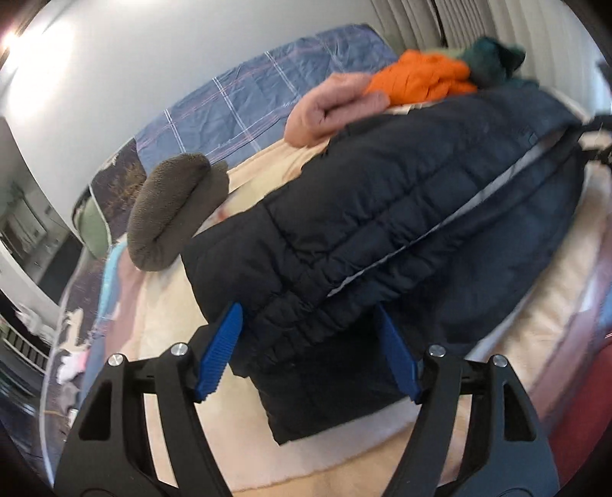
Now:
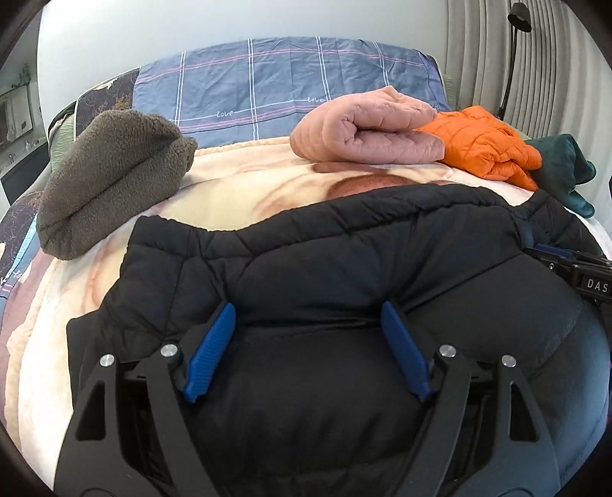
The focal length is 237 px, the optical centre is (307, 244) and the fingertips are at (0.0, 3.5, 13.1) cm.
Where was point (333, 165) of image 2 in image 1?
[318, 141]
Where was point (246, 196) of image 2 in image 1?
[275, 176]
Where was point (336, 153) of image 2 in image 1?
[316, 132]
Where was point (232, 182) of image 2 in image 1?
[261, 175]
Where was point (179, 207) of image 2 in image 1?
[235, 200]
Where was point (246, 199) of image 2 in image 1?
[276, 177]
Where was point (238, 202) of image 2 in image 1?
[272, 180]
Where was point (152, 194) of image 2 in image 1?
[212, 201]
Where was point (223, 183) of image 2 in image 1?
[256, 178]
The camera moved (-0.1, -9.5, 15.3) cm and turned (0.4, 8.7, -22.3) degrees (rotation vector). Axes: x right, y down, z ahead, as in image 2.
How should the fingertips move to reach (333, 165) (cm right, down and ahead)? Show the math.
Match in image 1: (318, 141)
Lens distortion: too large to triangulate
Depth by eye ≈ 33.1 cm
Right of the camera ≈ 3.8 cm
Down from the camera ≈ -11.5 cm
Offset = (right, down, depth) − fingertips = (3.8, -11.5, 33.1) − (0.0, 3.5, 13.1) = (3.8, -15.0, 20.0) cm
If I closed now, would that point be between the fingertips? no
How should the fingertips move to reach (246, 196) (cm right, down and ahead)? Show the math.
Match in image 1: (275, 176)
Lens distortion: too large to triangulate
Depth by eye ≈ 27.0 cm
Right of the camera ≈ -7.2 cm
Down from the camera ≈ -5.7 cm
Offset = (right, down, depth) − fingertips = (-7.2, -5.7, 27.0) − (0.0, 3.5, 13.1) = (-7.2, -9.2, 13.9) cm
If I closed now, would that point be between the fingertips? no
